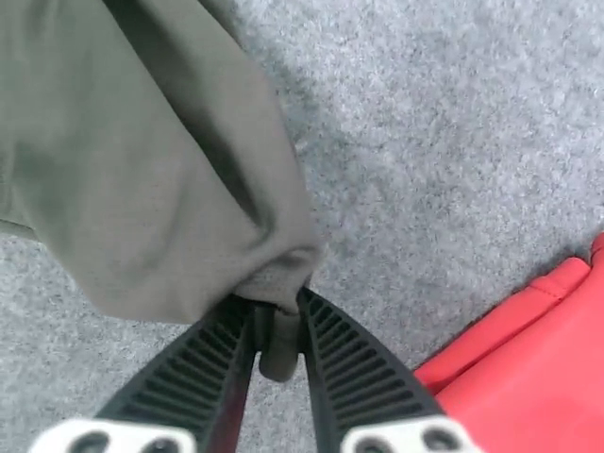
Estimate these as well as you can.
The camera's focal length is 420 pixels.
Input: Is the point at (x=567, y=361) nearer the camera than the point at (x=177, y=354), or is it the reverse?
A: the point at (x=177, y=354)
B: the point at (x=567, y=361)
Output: A
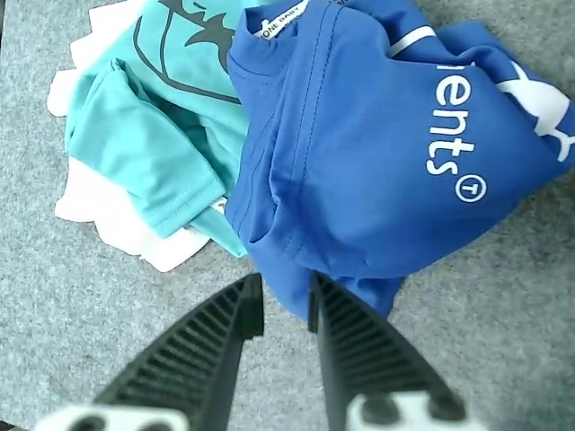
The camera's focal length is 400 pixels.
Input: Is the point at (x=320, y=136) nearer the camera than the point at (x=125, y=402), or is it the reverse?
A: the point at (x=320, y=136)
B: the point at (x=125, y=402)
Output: B
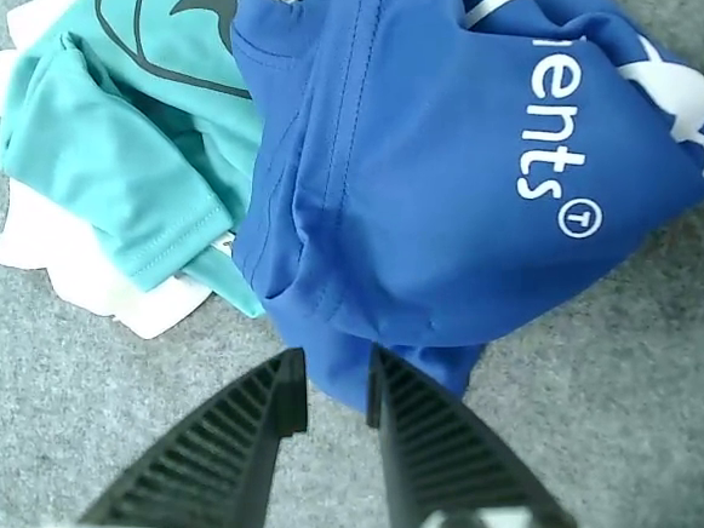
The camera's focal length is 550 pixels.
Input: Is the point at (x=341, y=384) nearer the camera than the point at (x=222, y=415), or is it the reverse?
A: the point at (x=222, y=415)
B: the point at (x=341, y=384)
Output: A
